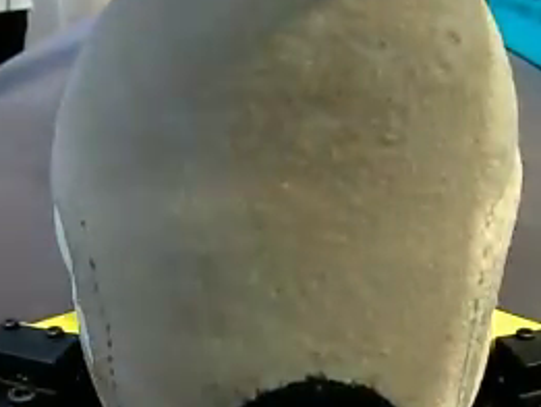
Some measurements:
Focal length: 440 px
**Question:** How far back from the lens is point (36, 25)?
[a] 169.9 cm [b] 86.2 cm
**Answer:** [a]

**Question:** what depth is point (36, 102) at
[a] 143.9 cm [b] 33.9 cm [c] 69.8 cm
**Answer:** [b]

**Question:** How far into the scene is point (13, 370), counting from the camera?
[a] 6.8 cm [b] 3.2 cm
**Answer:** [a]

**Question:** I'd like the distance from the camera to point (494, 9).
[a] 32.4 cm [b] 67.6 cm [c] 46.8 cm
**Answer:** [c]

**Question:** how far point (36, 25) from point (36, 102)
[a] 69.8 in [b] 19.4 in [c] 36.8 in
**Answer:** [a]

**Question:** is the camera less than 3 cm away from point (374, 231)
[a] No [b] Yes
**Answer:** [a]

